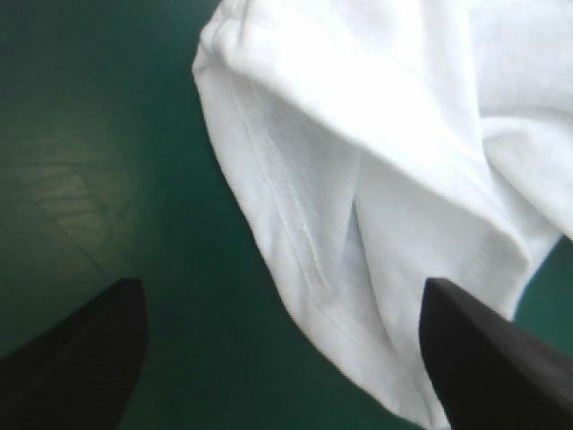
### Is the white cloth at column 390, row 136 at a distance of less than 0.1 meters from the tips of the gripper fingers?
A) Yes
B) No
A) Yes

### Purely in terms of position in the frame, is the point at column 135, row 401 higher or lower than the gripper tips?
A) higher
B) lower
B) lower

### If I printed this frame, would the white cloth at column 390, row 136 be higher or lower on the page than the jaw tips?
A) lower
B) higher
B) higher

